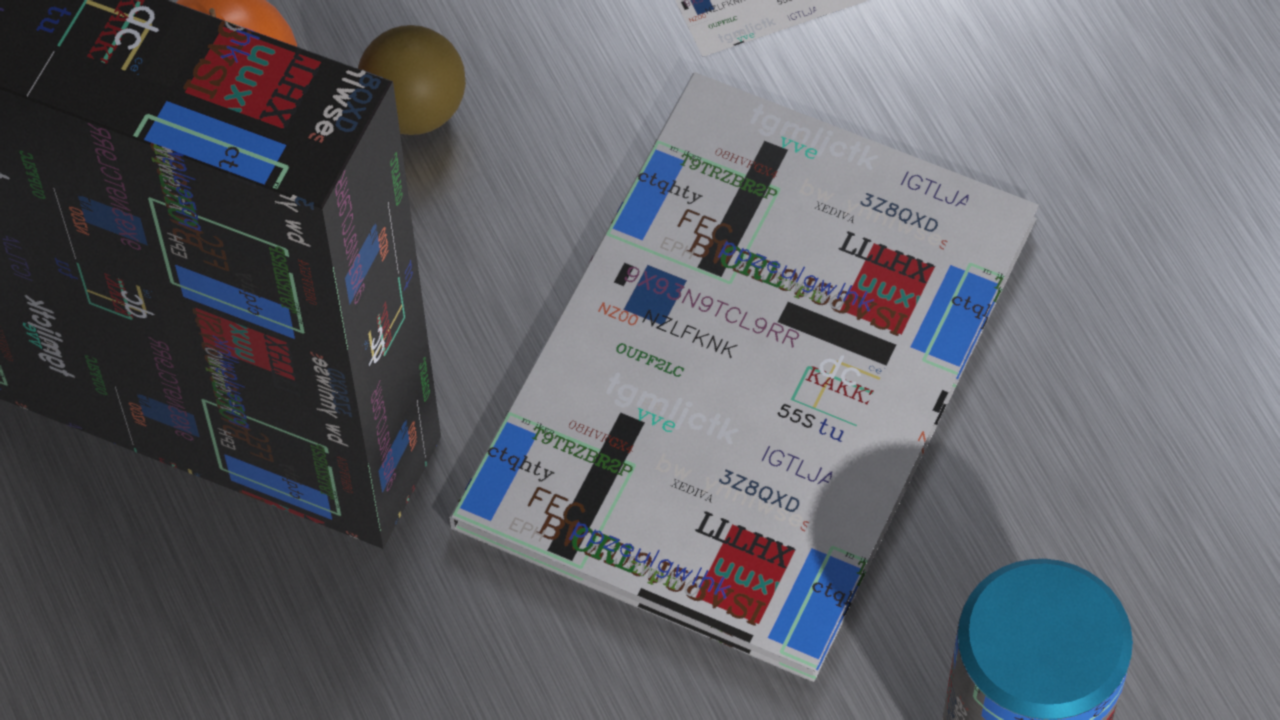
Not the pixel distance, the real one: how far is the ball at pixel (x=418, y=75) from the book at pixel (x=747, y=374) (metres)? No need to be exact. around 0.2 m
Quick sanity check: the book at pixel (x=747, y=374) more than 2.9 m out from the camera? Write 1 for yes and 0 for no. 0
Give the depth of the spot at (x=715, y=511) relative to the camera. In metres, please. No need to be exact. around 1.4 m
Straight-line distance, the spot at (x=489, y=426) to the spot at (x=1017, y=463) (metres)? No need to be exact. around 0.2 m
I want to know how far the ball at pixel (x=418, y=75) is from the camera. In metres, please. No need to be exact. around 1.5 m
The spot at (x=1017, y=463) is how far from the camera (metres)? No need to be exact. around 1.5 m
